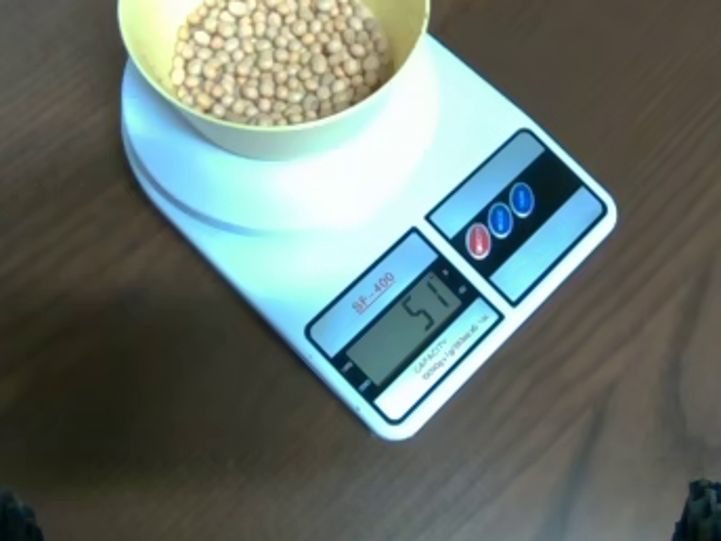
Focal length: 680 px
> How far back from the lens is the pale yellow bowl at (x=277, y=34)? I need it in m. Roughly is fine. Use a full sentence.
The depth of the pale yellow bowl at (x=277, y=34) is 0.30 m.
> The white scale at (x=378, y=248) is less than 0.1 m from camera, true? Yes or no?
No
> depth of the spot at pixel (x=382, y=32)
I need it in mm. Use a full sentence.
From the viewpoint of this photo, the spot at pixel (x=382, y=32) is 300 mm away.
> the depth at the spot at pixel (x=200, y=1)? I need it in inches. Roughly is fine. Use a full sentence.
The spot at pixel (x=200, y=1) appears at a camera distance of 12 in.
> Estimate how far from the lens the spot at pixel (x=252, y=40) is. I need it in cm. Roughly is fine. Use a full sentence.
The spot at pixel (x=252, y=40) has a depth from the camera of 30 cm.
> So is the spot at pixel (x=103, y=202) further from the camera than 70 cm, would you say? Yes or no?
No
